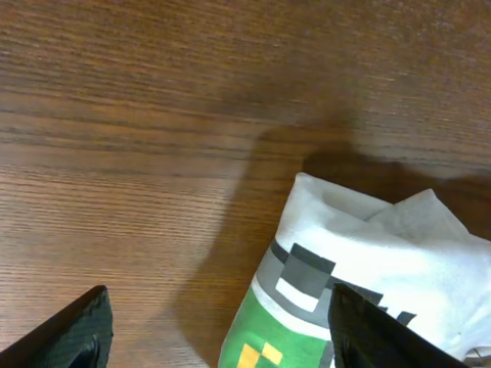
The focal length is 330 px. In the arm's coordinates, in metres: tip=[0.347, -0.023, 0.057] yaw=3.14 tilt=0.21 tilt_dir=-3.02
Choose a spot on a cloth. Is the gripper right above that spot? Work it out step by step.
Cloth: at (459, 285)
Going straight down, the gripper lands at: (191, 196)
Error right in the image ≈ 0.120 m
Error up in the image ≈ -0.037 m
Image right, in the arm's axes = (cos(yaw), sin(yaw)) = (cos(3.14), sin(3.14)) = (-1.000, 0.002)
Image up, in the arm's axes = (-sin(yaw), cos(yaw)) = (-0.002, -1.000)
Move = error right · image right + error up · image up = 0.120 · (-1.000, 0.002) + (-0.037) · (-0.002, -1.000) = (-0.120, 0.037) m
Goal = tip + move = (0.347, -0.023) + (-0.120, 0.037) = (0.227, 0.014) m
Length of the move = √((-0.120)² + 0.037²) = 0.126 m
Lined up (within 0.02 m)? 0.126 ≥ 0.02, so no
